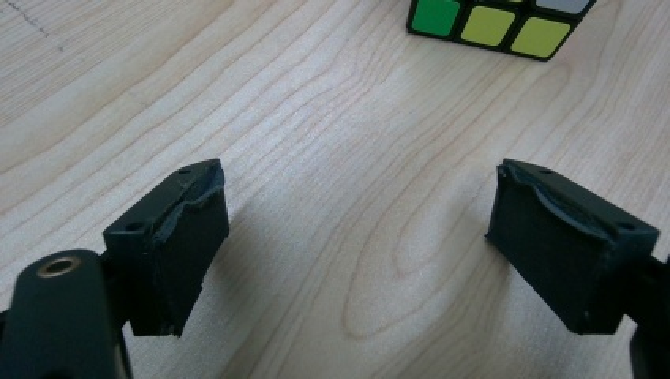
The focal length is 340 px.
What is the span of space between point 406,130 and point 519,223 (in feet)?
0.160

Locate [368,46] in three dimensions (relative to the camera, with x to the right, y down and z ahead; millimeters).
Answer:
(13, -55, 132)

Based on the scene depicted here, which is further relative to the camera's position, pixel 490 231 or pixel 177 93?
pixel 177 93

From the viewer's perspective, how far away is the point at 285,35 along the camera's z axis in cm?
13.4

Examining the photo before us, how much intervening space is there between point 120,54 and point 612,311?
0.168 meters

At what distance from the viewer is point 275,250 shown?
0.329 feet

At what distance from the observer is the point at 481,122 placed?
118 millimetres

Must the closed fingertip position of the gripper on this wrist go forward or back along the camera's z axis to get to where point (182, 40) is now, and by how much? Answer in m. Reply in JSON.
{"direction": "forward", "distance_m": 0.022}

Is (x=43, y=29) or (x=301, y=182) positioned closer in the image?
(x=301, y=182)

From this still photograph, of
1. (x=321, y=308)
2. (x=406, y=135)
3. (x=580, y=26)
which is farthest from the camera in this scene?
(x=580, y=26)

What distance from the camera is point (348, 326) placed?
0.302 feet

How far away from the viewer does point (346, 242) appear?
10.1 centimetres

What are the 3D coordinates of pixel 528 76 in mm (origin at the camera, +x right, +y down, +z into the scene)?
(72, -42, 127)

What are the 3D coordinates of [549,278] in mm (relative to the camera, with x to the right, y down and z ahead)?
(47, 19, 74)

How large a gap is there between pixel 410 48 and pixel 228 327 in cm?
11.6

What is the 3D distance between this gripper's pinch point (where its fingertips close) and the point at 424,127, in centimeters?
3.2

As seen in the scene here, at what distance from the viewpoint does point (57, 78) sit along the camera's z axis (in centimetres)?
12.5

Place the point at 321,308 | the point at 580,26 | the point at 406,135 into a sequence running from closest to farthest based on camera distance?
the point at 321,308 → the point at 406,135 → the point at 580,26

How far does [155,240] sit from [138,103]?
0.262 feet

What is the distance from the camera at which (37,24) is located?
136 mm

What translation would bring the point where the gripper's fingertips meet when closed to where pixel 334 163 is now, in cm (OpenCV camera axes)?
(-1.0, -1.0, 0.0)

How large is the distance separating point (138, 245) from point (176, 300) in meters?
0.015

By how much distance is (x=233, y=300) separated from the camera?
95 mm

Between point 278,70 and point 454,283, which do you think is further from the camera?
point 278,70

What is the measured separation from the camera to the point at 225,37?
0.134 metres

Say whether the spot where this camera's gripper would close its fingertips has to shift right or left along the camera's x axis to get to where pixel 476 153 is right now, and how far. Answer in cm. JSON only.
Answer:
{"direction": "right", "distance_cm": 3.7}
